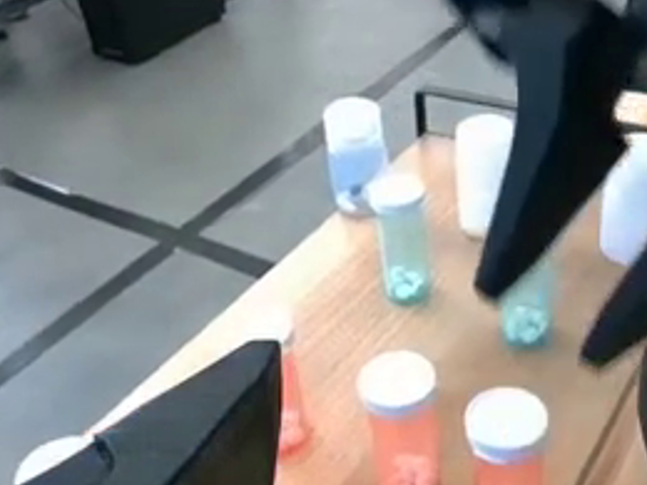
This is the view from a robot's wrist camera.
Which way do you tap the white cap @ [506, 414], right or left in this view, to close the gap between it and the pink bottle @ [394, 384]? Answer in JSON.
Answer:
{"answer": "left"}
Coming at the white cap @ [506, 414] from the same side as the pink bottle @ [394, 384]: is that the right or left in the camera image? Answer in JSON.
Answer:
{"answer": "left"}
